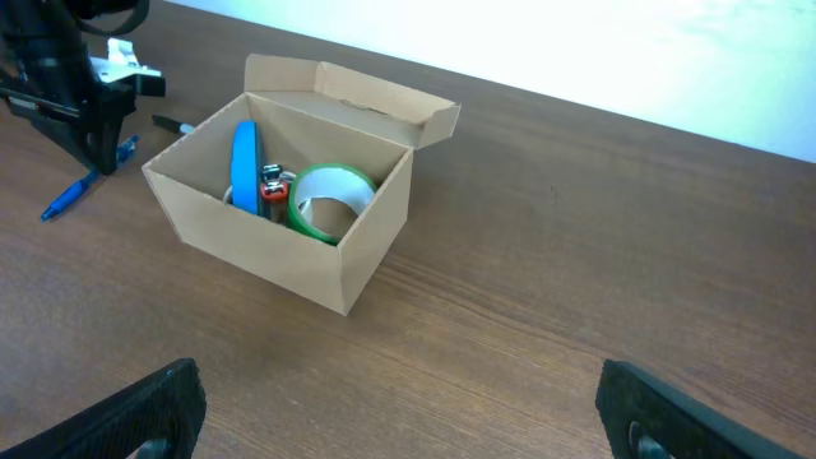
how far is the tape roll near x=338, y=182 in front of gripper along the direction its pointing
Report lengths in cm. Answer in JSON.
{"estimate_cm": 32.7}
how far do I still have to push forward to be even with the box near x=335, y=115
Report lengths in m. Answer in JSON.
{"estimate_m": 0.375}
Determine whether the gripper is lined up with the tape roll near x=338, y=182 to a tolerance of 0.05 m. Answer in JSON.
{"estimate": false}
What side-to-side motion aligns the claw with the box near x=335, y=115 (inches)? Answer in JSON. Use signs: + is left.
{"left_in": 3.0}
